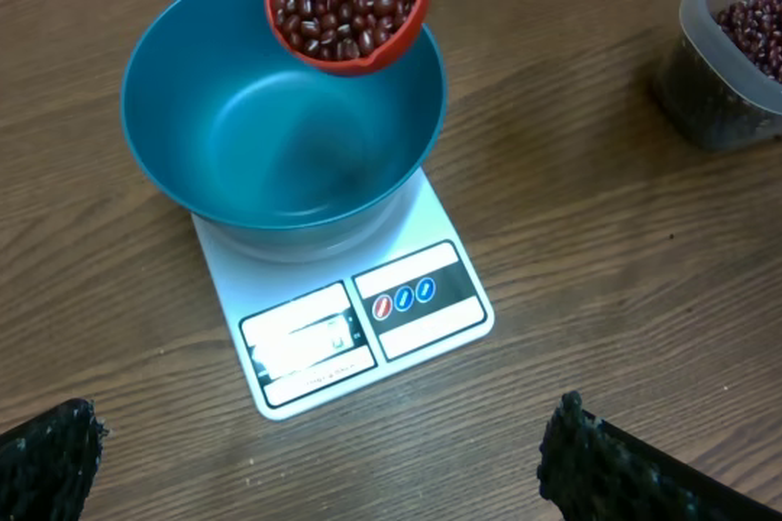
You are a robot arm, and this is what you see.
In gripper-forward terms, how far away is the blue bowl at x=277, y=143 from the tips, in centimeters?
=> 23.2
What planar move lines the claw up with the blue bowl, no forward motion, in centimeters? Count right and down as positive.
=> (-3.3, -0.7)
Check whether the end effector's approach axis comes within 4 cm of the white scale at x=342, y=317. True or false?
=> false
In the approach direction, what's the distance between the fingertips and the white scale, in centimeters?
=> 16.8
